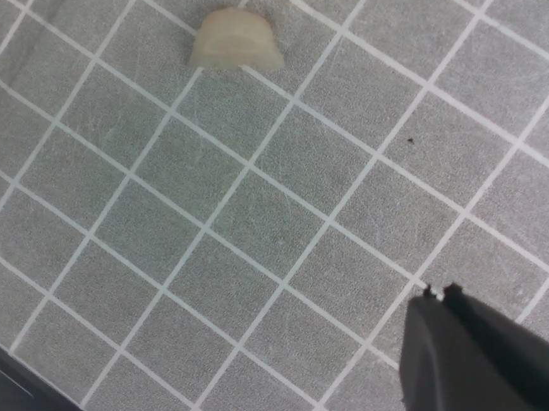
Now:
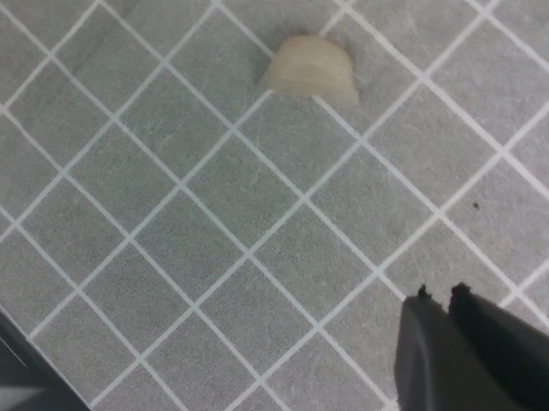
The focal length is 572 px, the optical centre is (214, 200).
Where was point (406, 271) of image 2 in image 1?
[356, 215]
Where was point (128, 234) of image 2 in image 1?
[87, 232]
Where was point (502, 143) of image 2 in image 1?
[426, 78]
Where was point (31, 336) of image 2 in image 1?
[12, 350]
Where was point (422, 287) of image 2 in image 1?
[376, 229]
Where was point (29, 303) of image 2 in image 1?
[4, 317]
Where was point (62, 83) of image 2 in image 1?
[0, 96]
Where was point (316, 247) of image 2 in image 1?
[269, 210]
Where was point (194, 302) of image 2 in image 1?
[162, 285]
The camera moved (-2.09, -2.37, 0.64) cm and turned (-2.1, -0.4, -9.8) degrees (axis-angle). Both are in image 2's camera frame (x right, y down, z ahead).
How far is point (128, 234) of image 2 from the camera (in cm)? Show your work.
In image 1: (87, 232)
Lens distortion: small
Without the rotation = (87, 232) rotated by (2.1, 0.4, 9.8) degrees = (89, 189)
Disparity in y = 189 − 234 = -45 px
Pixels from centre = 189 − 200 = -11 px
Depth = (focal length × move down − pixels from centre × move ahead) ÷ disparity = (572 × (-2.37) − (-11) × 0.64) ÷ (-45) = (-1355.64 − (-7.04)) ÷ (-45) = -1348.6 ÷ (-45) = 30.0 cm
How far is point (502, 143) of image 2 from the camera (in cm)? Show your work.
In image 1: (426, 78)
Lens distortion: small
Without the rotation = (426, 78) rotated by (2.1, 0.4, 9.8) degrees = (452, 94)
Disparity in x = 452 − 502 = -50 px
Pixels from centre = 452 − 214 = 238 px
Depth = (focal length × move right − pixels from centre × move ahead) ÷ disparity = (572 × (-2.09) − 238 × 0.64) ÷ (-50) = (-1195.48 − 152.32) ÷ (-50) = -1347.8 ÷ (-50) = 27.0 cm
